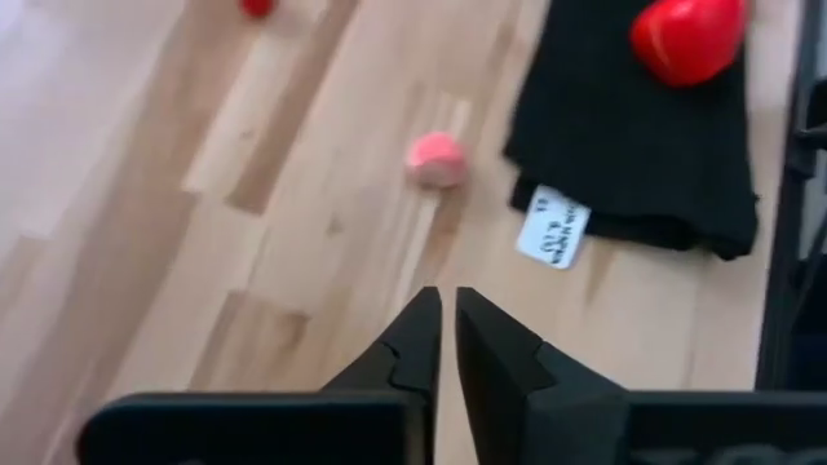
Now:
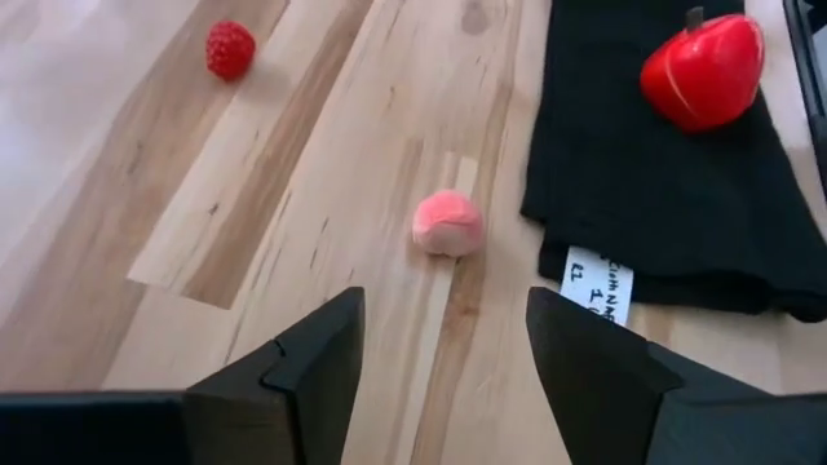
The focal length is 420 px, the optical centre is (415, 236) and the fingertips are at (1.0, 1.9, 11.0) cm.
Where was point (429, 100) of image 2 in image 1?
[433, 43]
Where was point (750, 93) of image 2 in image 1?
[727, 56]
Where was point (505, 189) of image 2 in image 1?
[493, 130]
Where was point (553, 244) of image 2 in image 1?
[524, 182]
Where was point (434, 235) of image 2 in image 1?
[425, 169]
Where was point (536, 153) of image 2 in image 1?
[524, 98]
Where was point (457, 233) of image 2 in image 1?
[444, 168]
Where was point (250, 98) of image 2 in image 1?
[275, 35]
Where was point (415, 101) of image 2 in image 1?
[421, 43]
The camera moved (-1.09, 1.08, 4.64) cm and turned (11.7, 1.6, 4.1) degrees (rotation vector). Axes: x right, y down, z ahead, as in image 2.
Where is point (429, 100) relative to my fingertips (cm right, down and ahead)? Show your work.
Same point in image 1: (433, 43)
Lens distortion: small
Corrected for the turn = (433, 43) rotated by (-11.7, -1.6, -4.1) degrees = (410, 139)
Disparity in y = 139 - 100 = 39 px
Pixels from centre = 139 - 236 = -97 px
Depth = (focal length * move down - pixels from centre * move ahead) / disparity = (420 * 1.08 - (-97) * 4.64) / 39 = (453.6 - (-450.08)) / 39 = 903.68 / 39 = 23.2 cm
Right of the camera = (x - centre x) * depth / focal length = (429 - 415) * 23.2 / 420 = 0.8 cm
Down from the camera = (y - centre y) * depth / focal length = (100 - 236) * 23.2 / 420 = -7.5 cm
Offset = (right, down, depth) - fingertips = (0.8, -7.5, 23.2) - (1.0, 1.9, 11.0) = (-0.2, -9.4, 12.2) cm
Is that point where the fingertips would close? no
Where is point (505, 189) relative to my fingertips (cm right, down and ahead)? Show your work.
Same point in image 1: (493, 130)
Lens distortion: small
Corrected for the turn = (493, 130) rotated by (-11.7, -1.6, -4.1) degrees = (474, 213)
Disparity in x = 474 - 505 = -31 px
Pixels from centre = 474 - 415 = 59 px
Depth = (focal length * move right - pixels from centre * move ahead) / disparity = (420 * (-1.09) - 59 * 4.64) / (-31) = (-457.8 - 273.76) / (-31) = -731.56 / (-31) = 23.6 cm
Right of the camera = (x - centre x) * depth / focal length = (505 - 415) * 23.6 / 420 = 5.1 cm
Down from the camera = (y - centre y) * depth / focal length = (189 - 236) * 23.6 / 420 = -2.6 cm
Offset = (right, down, depth) - fingertips = (5.1, -2.6, 23.6) - (1.0, 1.9, 11.0) = (4.1, -4.5, 12.6) cm
Is that point where the fingertips would close? no
